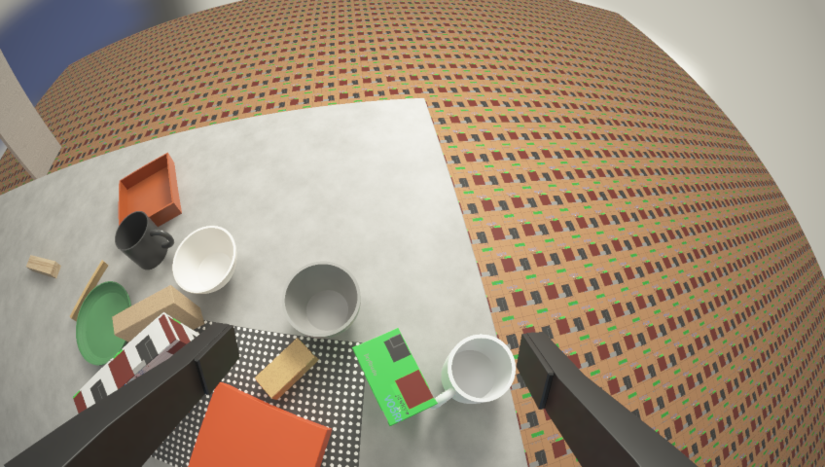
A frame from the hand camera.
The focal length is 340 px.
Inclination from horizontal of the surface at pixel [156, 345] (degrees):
0°
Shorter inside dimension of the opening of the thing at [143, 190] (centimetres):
12.3 centimetres
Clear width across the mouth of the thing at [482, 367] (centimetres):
7.0 centimetres
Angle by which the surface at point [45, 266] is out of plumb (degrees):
89°
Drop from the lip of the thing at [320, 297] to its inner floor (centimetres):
4.7 centimetres
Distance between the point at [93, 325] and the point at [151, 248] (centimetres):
19.2 centimetres
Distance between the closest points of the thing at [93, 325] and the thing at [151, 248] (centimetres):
4.6 centimetres
